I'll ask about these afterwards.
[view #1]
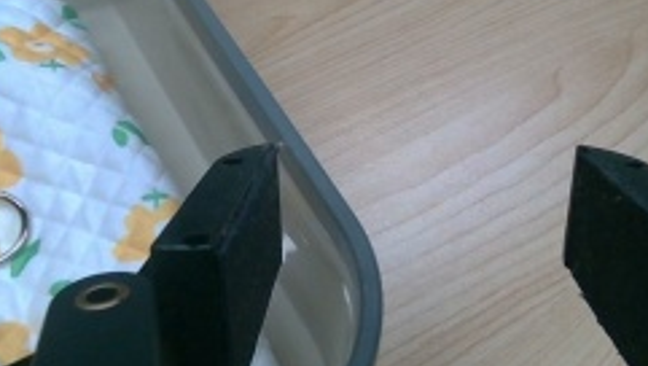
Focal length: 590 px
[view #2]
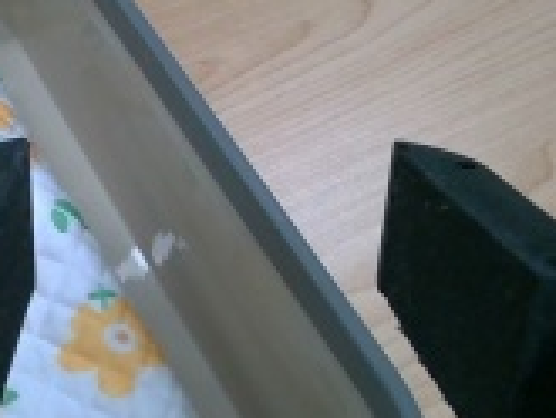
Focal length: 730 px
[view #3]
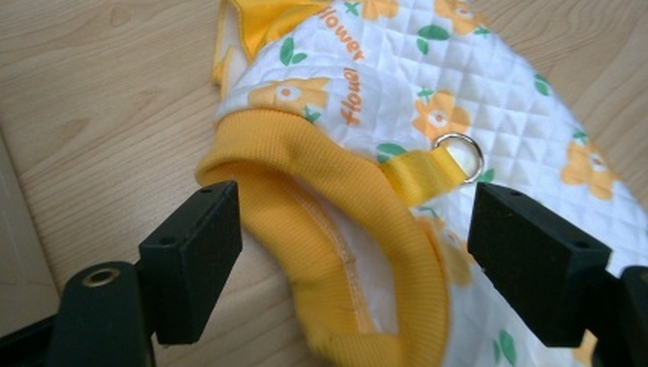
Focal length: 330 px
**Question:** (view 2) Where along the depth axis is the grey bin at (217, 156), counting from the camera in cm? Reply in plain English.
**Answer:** The depth is 17.6 centimeters.

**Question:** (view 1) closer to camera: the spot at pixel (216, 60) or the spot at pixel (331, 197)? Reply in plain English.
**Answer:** The closer one is the spot at pixel (331, 197).

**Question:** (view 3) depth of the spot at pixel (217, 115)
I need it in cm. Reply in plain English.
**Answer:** It's about 13.4 centimeters away.

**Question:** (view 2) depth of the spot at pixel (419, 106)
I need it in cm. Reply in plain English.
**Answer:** 31.0 centimeters from the camera.

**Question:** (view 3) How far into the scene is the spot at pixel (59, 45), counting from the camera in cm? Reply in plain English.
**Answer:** It's about 17.6 centimeters away.

